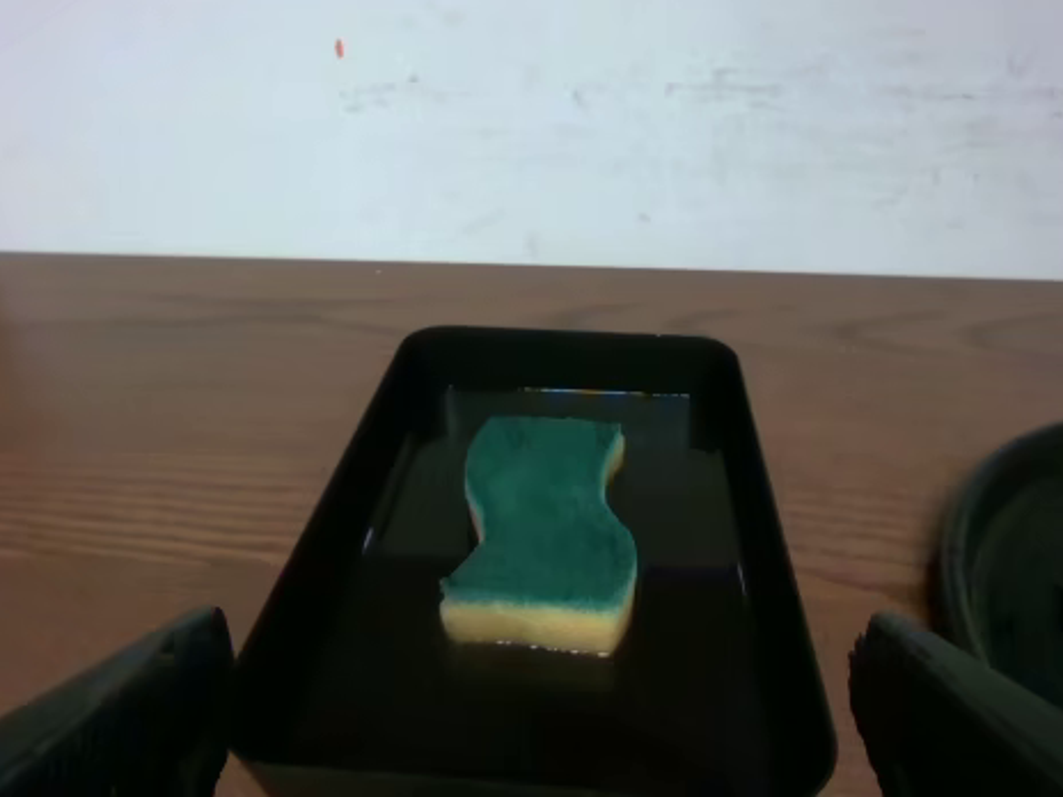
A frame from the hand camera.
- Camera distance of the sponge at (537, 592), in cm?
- ~27.6 cm
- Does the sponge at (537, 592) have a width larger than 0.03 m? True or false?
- true
